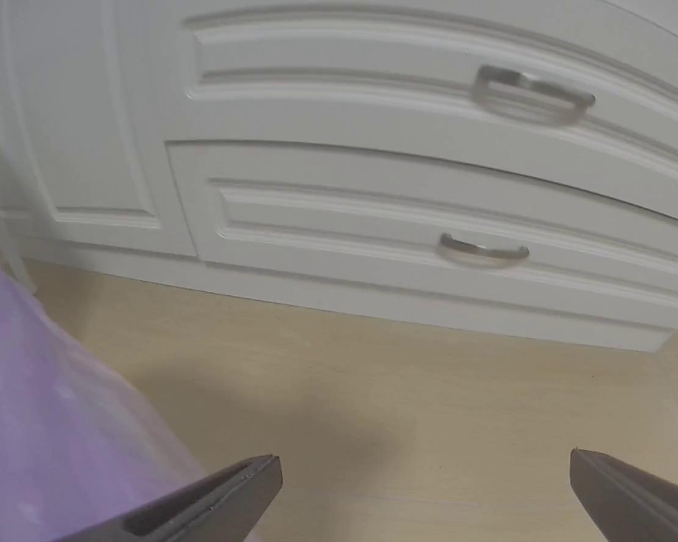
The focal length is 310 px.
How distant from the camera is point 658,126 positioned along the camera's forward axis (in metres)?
0.192

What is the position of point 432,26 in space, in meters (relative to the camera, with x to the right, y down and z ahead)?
(0.067, -0.210, 0.224)

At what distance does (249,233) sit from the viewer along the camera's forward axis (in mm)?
428

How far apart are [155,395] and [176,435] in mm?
74

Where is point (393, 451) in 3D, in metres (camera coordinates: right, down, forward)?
(0.055, 0.207, 0.325)

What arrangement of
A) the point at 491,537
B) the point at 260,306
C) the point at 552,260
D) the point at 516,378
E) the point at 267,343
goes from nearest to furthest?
the point at 491,537 → the point at 552,260 → the point at 516,378 → the point at 267,343 → the point at 260,306

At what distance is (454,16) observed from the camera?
0.213 m

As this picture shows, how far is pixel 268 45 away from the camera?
272 millimetres

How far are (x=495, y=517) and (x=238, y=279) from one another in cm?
47.6

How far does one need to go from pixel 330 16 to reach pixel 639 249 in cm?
42.8

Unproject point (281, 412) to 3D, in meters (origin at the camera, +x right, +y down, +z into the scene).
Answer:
(-0.077, 0.172, 0.374)

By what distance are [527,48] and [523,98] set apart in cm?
4.4

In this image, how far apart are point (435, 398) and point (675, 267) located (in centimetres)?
38.4

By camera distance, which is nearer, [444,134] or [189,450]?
[444,134]

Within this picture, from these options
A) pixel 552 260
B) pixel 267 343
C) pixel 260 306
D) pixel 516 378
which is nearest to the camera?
pixel 552 260

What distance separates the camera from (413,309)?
449 mm

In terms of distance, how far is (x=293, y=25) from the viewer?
0.256m

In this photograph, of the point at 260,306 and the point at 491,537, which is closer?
the point at 491,537

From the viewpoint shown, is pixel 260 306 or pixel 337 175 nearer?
pixel 337 175

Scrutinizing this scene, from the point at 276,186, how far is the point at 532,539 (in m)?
0.491

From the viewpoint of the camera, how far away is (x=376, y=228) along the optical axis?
14.58 inches

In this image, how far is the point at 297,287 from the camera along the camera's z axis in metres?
0.479

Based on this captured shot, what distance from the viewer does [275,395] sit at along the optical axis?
39.4 centimetres
